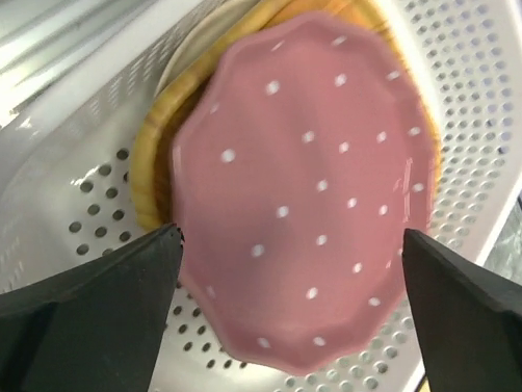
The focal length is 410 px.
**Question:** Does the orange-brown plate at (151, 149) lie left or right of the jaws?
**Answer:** Left, as far as I can tell.

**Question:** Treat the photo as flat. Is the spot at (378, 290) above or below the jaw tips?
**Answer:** In the photo, the spot at (378, 290) is below the jaw tips.

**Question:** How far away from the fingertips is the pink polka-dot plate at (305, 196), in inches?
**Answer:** Roughly 3.3 in.

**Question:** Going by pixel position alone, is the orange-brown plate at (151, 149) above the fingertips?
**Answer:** Yes.

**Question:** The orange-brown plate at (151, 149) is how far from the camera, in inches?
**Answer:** The orange-brown plate at (151, 149) sits about 7.2 in away.

